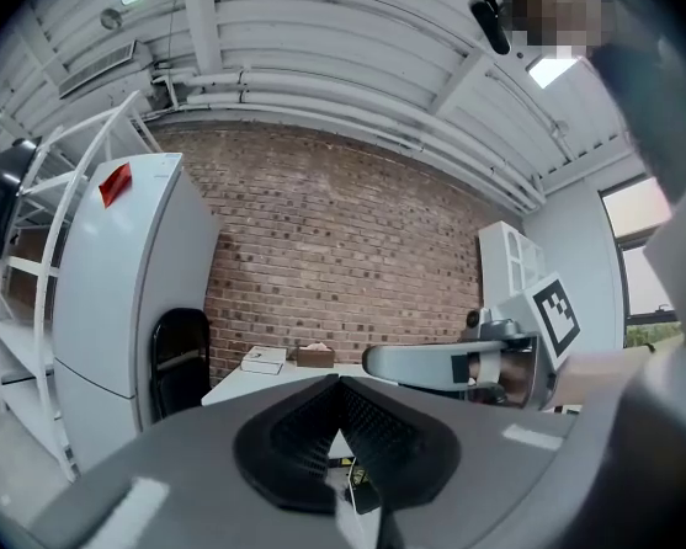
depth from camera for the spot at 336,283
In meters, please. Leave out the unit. 1.18
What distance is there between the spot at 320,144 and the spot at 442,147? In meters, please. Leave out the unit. 1.08
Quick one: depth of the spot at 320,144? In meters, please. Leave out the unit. 1.39
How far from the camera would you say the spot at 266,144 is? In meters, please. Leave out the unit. 1.27
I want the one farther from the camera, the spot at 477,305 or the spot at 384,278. spot at 477,305
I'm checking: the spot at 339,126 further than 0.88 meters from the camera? Yes.
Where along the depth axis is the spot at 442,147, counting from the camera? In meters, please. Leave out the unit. 1.40
